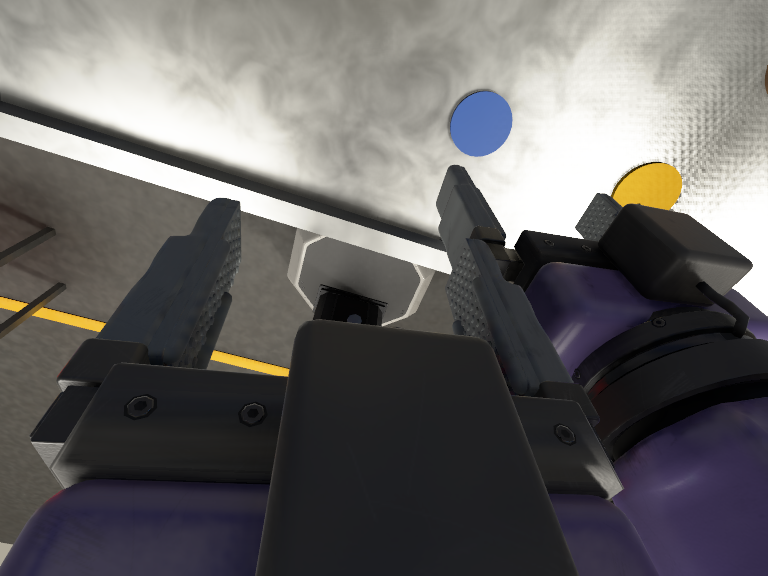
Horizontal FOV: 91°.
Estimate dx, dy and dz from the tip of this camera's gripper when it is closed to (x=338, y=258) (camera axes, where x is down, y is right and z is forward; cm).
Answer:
(-8.1, -13.7, 108.1)

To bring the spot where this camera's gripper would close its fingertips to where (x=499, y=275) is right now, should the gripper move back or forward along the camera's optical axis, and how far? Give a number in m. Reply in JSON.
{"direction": "back", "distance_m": 0.018}

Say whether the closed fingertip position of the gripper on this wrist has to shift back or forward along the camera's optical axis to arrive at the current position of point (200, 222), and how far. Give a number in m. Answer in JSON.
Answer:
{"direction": "back", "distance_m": 0.033}

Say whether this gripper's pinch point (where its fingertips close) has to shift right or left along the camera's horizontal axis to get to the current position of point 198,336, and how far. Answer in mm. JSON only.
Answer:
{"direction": "left", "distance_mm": 40}

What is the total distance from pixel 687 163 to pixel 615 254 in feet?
1.411

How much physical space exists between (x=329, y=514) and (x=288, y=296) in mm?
1661

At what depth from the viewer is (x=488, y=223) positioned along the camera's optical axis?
17.5 centimetres

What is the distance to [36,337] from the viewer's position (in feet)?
6.056

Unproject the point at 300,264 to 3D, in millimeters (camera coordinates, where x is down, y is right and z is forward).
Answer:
(-79, -280, 1259)

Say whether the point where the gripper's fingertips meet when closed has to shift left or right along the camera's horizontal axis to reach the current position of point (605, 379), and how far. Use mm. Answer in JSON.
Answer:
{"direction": "right", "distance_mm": 89}

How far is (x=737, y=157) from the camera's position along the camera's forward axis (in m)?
0.446

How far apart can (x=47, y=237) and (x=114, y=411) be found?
192.0cm

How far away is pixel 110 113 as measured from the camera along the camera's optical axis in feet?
1.464

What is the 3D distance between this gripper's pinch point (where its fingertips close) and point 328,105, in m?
0.340

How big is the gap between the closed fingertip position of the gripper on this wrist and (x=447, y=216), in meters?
0.073

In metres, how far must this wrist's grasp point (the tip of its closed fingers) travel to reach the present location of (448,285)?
0.046

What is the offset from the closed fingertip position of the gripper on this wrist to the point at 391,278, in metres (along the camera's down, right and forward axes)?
(-0.016, 0.038, 1.117)

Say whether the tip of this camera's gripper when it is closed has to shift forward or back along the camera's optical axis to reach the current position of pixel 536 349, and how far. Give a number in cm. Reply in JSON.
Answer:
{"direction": "back", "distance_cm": 4.8}

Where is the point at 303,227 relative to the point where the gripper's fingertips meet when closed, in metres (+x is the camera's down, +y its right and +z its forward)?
(-0.062, -0.091, 0.330)

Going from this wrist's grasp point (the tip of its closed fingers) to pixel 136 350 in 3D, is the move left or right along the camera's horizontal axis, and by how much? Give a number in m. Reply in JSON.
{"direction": "left", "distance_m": 0.039}
